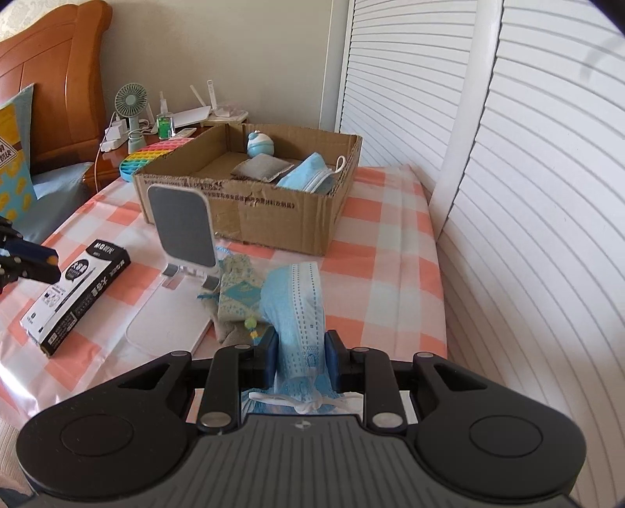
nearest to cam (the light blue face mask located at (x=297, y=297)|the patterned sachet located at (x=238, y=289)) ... The light blue face mask
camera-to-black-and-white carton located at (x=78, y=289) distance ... 24.2 centimeters
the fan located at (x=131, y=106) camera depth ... 62.2 centimeters
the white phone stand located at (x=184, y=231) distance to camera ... 23.4 centimeters
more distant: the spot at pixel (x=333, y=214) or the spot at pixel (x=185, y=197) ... The spot at pixel (x=333, y=214)
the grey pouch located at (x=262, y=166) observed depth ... 40.9 centimeters
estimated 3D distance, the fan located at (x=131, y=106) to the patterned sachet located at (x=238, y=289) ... 73.6 centimeters
